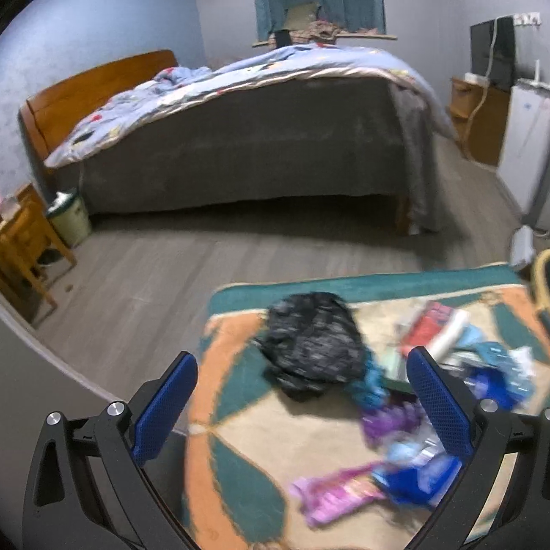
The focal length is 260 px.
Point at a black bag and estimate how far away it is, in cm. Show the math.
Location: (311, 342)
Endpoints: (268, 360), (355, 325)
Size in pixels = √((355 - 268)² + (360 - 325)²) = 94 px
Real size ≈ 10.6 cm
Distance from the camera = focal length · real size / size in pixels = 260 · 10.6 / 94 = 29.3 cm
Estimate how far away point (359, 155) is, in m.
0.634
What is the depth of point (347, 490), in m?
0.187
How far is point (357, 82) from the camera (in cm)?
51.8
